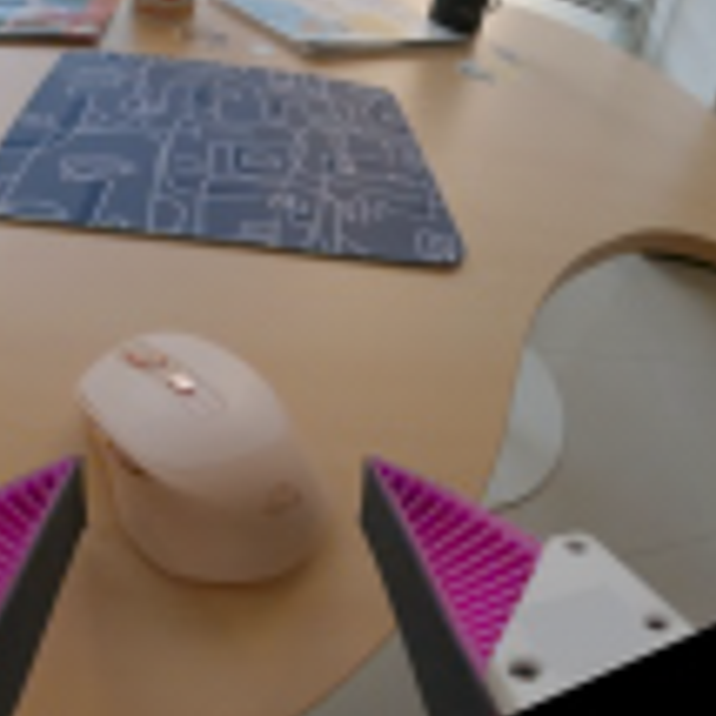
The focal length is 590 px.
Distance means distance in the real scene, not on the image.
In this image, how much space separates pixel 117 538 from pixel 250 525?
52mm

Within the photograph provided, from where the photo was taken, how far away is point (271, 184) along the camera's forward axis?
0.353 meters

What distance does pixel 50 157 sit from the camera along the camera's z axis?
313 millimetres

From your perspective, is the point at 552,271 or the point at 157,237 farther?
the point at 552,271

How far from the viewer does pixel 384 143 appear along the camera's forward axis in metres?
0.428

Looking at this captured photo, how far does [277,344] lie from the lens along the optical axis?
27.3 centimetres

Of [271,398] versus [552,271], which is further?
[552,271]

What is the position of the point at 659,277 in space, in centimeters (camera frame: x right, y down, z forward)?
(121.3, -25.0, 207.9)

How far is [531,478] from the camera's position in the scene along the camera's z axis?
128.8 cm

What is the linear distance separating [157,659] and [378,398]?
0.148 metres

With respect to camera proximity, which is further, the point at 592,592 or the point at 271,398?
the point at 271,398

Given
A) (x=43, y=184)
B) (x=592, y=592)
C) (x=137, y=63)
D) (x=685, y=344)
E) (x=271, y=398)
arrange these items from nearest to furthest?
(x=592, y=592), (x=271, y=398), (x=43, y=184), (x=137, y=63), (x=685, y=344)

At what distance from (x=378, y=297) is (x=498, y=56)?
55.2 centimetres

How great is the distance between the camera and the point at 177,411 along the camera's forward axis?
0.189 metres

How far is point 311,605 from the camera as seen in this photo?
0.651ft

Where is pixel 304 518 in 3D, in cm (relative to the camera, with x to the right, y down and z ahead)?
(-1.6, 5.6, 19.9)

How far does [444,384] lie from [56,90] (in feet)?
1.152

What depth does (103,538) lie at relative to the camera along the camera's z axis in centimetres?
18.9

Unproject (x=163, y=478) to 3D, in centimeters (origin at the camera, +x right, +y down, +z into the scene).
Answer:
(-5.8, 3.9, 17.4)

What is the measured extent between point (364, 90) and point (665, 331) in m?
1.761

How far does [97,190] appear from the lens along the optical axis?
12.02 inches

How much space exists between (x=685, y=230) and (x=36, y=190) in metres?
0.557

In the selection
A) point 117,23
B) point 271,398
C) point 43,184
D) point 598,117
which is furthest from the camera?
point 598,117
